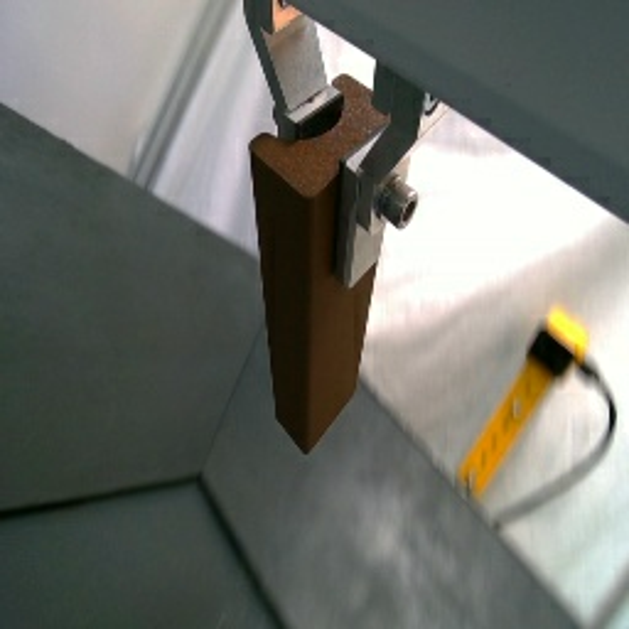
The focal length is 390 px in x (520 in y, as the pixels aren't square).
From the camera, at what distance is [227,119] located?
78.8 centimetres

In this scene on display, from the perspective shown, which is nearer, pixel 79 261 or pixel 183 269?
pixel 79 261

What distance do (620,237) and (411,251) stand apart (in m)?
0.238

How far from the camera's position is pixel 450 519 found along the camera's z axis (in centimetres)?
38.6

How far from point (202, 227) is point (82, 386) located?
0.183 m

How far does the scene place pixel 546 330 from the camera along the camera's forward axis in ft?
1.315

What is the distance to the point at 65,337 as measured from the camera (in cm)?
28.7

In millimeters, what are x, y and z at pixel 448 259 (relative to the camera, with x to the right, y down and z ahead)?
(190, -58, 518)

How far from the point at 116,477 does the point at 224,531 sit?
113 millimetres

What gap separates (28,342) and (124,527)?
129 millimetres

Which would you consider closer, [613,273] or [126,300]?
[126,300]

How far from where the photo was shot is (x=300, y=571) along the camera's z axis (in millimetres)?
351

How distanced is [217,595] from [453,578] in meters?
0.215

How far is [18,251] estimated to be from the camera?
0.264 m

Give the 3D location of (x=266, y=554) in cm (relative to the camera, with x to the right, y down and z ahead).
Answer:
(-3.8, 16.6, 35.7)

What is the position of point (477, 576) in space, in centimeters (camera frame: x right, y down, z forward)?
(16.1, 18.4, 36.0)

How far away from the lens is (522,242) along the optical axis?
48.1cm

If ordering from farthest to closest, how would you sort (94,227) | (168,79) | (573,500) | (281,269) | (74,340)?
1. (168,79)
2. (573,500)
3. (94,227)
4. (74,340)
5. (281,269)

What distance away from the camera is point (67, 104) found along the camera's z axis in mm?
725

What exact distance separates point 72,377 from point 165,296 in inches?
4.14

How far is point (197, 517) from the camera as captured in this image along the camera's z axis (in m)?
0.365

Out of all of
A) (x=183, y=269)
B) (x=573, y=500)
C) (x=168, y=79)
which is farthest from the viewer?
(x=168, y=79)

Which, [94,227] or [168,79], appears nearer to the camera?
[94,227]
